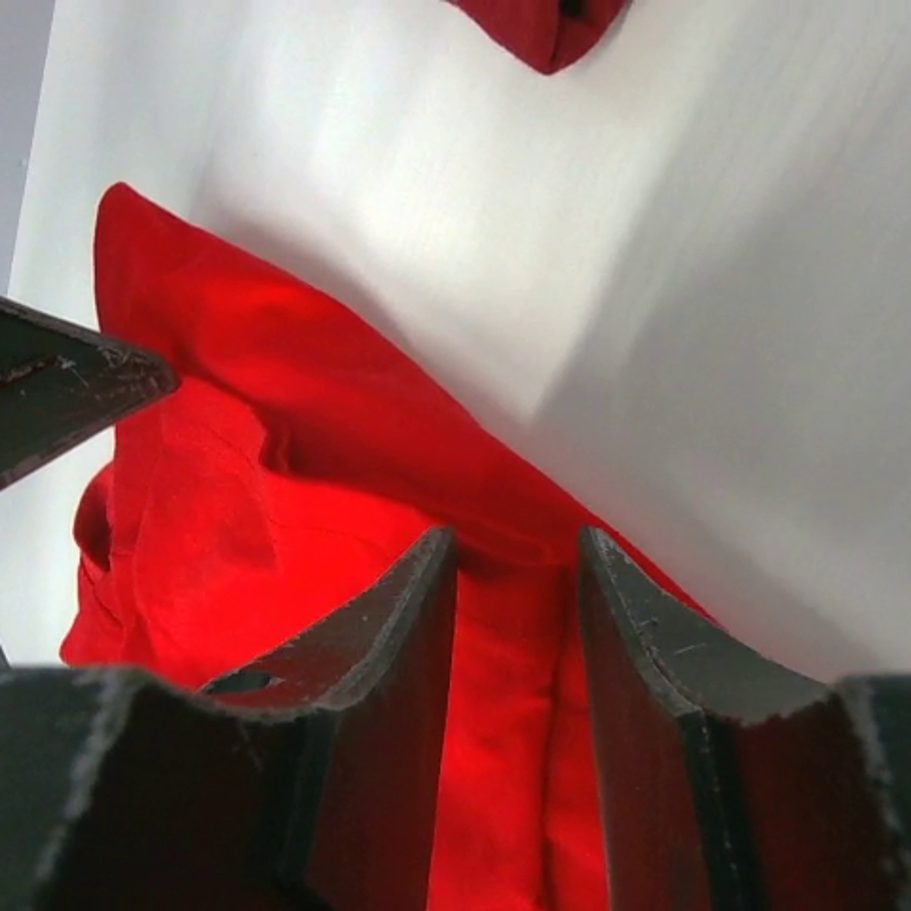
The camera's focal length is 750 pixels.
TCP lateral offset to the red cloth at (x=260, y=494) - left by 7.1 centimetres
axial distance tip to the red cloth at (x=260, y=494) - 4.2 centimetres
